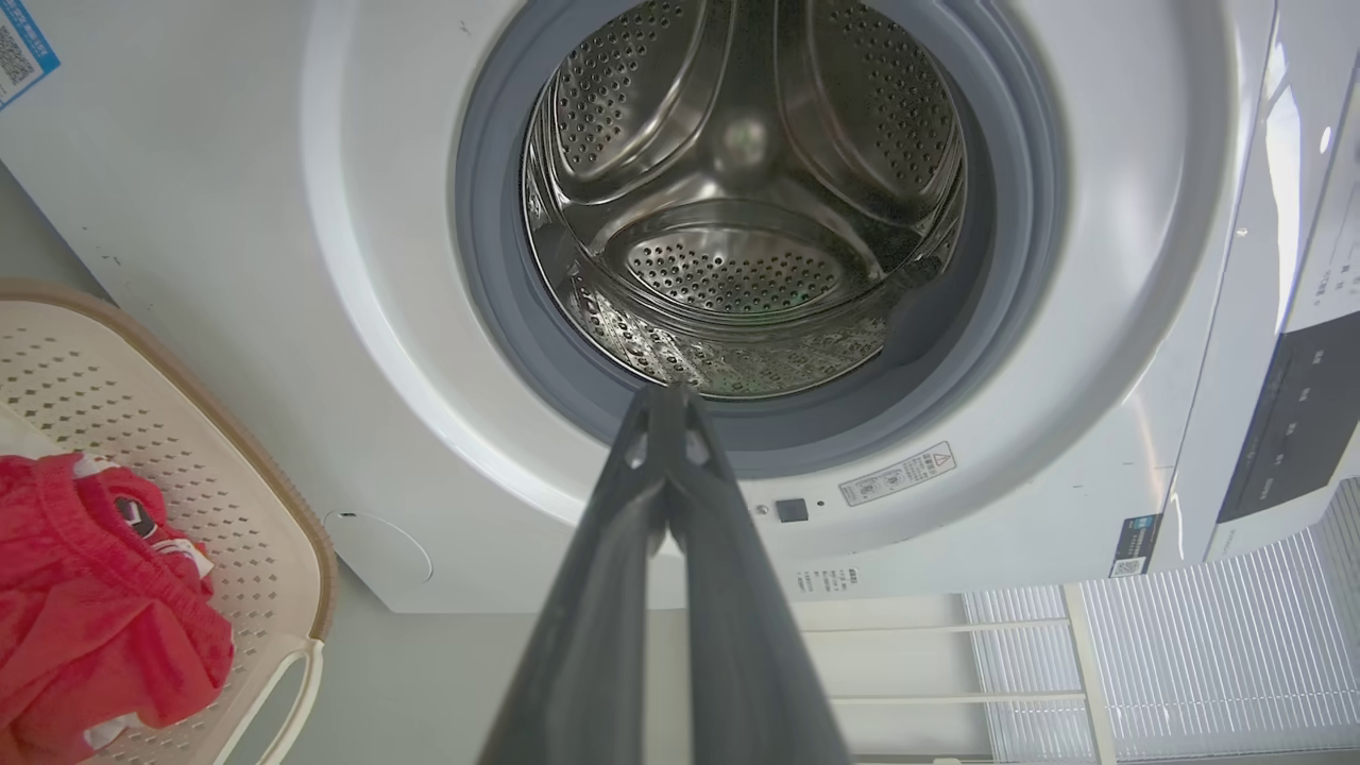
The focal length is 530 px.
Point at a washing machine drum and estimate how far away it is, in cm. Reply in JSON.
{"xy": [752, 235], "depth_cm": 70.1}
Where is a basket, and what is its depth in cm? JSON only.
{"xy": [101, 391], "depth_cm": 32.0}
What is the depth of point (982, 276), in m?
0.297
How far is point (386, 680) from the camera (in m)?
0.579
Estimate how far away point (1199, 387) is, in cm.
29.3
